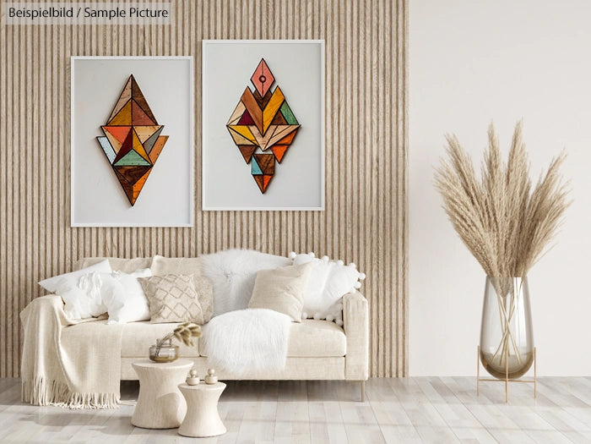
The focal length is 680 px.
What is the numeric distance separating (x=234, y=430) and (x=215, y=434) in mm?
146

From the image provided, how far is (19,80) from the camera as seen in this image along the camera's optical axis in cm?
491

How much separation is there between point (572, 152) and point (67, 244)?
3.72 metres

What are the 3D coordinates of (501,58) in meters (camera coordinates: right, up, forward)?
(1.50, 1.19, 4.95)

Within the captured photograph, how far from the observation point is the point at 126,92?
4.91 metres

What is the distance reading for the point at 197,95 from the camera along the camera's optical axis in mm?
4926

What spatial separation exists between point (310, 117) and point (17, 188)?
2190 mm

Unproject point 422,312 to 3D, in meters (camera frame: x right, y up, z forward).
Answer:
(0.93, -0.66, 4.93)

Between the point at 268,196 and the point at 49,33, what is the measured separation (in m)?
1.98

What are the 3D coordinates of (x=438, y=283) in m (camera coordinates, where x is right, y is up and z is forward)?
(1.04, -0.45, 4.93)

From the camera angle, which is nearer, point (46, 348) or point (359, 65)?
point (46, 348)

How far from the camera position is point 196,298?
173 inches

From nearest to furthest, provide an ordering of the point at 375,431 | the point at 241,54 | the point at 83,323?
1. the point at 375,431
2. the point at 83,323
3. the point at 241,54

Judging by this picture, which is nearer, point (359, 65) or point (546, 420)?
point (546, 420)

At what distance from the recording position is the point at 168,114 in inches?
193

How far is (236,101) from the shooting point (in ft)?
16.1

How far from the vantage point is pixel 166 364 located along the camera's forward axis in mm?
3570

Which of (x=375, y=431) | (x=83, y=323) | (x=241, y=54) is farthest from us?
(x=241, y=54)

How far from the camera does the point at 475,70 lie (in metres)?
4.95

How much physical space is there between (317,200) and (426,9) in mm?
1607

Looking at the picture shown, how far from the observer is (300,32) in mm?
4918

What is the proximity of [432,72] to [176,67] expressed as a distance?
187 centimetres

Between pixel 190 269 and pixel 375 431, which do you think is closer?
pixel 375 431
